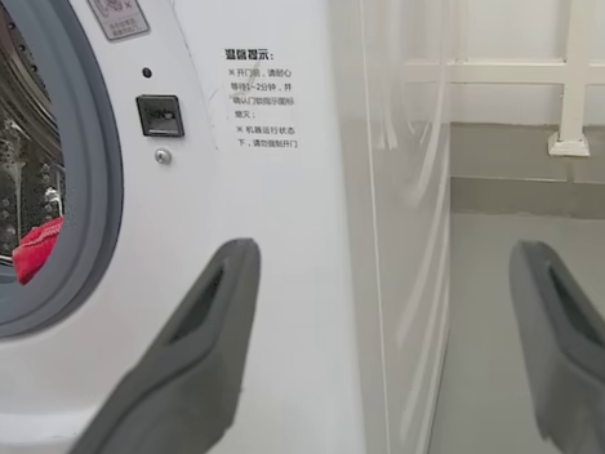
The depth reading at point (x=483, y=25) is 1.22 m.
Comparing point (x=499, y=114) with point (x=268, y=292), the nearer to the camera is point (x=268, y=292).
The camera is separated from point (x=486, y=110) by 1.31 m.
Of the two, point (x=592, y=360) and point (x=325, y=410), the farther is point (x=325, y=410).
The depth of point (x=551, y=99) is 1.25 m.
